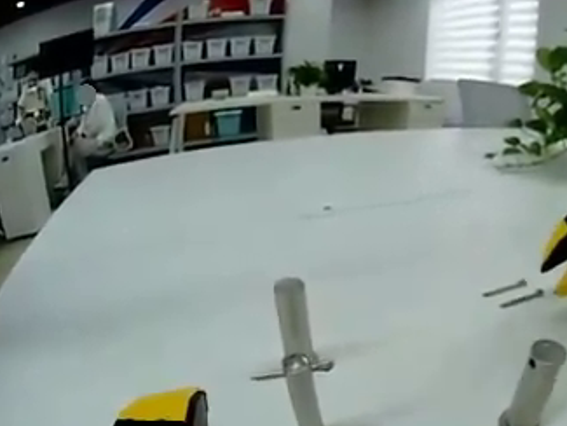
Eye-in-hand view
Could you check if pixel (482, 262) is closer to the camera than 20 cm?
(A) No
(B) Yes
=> (A) No
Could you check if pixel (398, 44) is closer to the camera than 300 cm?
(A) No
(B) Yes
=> (A) No
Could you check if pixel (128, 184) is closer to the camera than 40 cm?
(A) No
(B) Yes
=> (A) No
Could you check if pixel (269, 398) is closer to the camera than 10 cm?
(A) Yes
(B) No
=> (B) No
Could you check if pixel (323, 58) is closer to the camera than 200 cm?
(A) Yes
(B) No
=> (B) No
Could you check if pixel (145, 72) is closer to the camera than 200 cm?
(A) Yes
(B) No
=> (B) No
